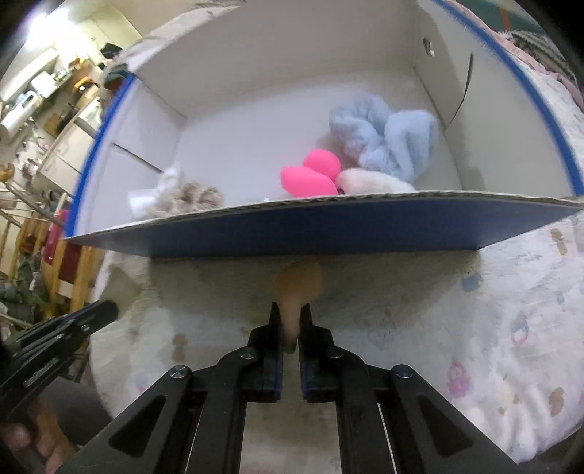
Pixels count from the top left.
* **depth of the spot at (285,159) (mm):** 193
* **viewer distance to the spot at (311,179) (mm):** 138
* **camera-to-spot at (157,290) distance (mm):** 206
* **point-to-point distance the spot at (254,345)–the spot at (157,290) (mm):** 173
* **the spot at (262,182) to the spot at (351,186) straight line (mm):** 89
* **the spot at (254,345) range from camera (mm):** 88
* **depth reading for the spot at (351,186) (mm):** 140
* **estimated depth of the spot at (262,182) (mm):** 196
